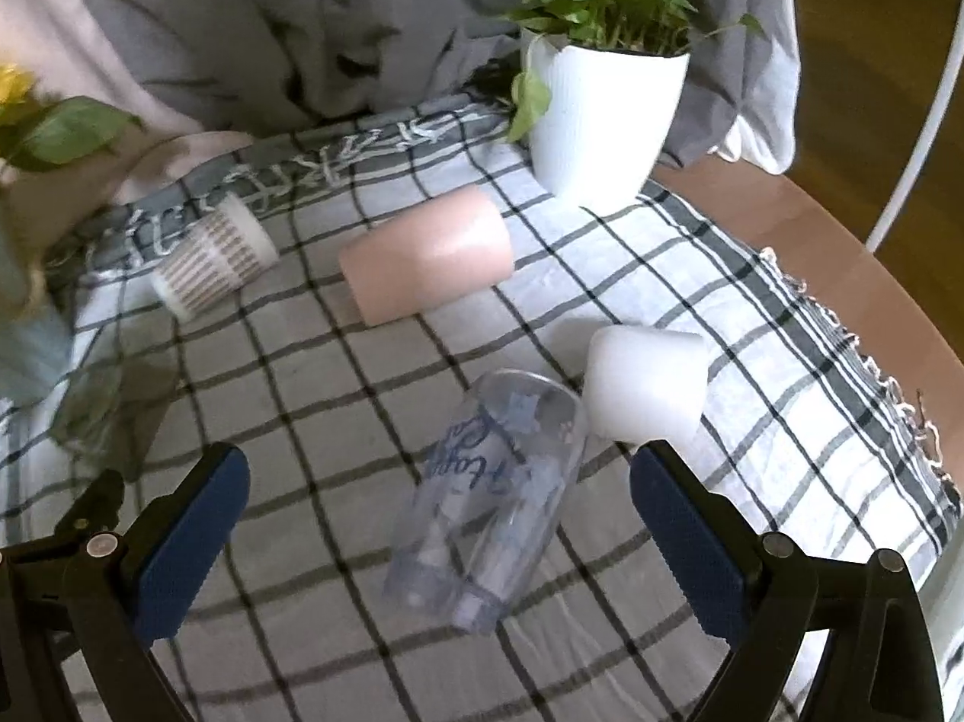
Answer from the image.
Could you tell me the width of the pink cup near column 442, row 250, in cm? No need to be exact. 7cm
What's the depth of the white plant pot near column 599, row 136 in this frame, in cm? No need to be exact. 33cm
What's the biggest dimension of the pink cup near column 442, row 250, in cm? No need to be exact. 11cm
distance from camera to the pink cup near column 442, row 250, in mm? 295mm
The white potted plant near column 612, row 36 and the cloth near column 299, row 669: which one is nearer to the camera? the cloth
